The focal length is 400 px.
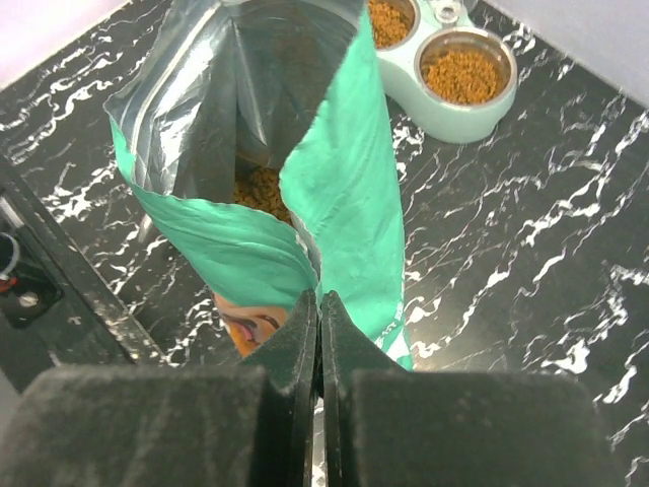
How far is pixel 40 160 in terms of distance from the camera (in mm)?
570

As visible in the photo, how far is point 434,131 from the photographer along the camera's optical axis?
0.546 metres

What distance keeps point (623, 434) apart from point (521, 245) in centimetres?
23.3

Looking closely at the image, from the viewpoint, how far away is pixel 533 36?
1.977ft

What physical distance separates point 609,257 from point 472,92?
276 millimetres

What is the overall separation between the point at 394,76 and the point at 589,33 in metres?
0.284

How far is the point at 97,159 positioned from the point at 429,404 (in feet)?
2.120

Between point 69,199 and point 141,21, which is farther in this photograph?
point 141,21

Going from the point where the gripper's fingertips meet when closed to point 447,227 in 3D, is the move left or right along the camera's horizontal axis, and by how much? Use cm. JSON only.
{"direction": "right", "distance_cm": 16.0}

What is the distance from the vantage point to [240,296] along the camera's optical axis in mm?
166

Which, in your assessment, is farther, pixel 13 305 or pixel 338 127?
pixel 13 305

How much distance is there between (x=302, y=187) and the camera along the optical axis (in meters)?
0.133

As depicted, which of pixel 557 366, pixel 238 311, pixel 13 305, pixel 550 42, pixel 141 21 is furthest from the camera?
pixel 141 21

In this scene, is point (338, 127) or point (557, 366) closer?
point (338, 127)

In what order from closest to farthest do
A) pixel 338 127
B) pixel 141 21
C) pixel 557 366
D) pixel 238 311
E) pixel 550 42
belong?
1. pixel 338 127
2. pixel 238 311
3. pixel 557 366
4. pixel 550 42
5. pixel 141 21

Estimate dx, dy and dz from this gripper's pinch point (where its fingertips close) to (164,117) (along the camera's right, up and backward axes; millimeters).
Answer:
(-60, 70, -2)

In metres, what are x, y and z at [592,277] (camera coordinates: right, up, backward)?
(0.331, -0.037, -0.486)

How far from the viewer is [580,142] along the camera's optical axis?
0.543m

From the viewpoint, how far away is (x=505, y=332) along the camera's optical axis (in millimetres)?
471

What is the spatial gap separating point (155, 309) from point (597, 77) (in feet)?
2.290

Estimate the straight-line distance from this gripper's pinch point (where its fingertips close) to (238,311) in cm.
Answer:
4.6

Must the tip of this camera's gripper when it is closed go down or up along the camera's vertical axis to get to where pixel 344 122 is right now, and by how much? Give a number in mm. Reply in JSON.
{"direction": "up", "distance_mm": 61}

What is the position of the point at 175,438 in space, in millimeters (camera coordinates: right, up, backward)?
(-11, -14, -29)

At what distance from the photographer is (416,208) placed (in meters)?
0.523

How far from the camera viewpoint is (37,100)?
602mm

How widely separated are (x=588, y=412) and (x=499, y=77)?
60.4cm

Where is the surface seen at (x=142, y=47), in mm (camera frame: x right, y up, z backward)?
(-290, 318, -625)
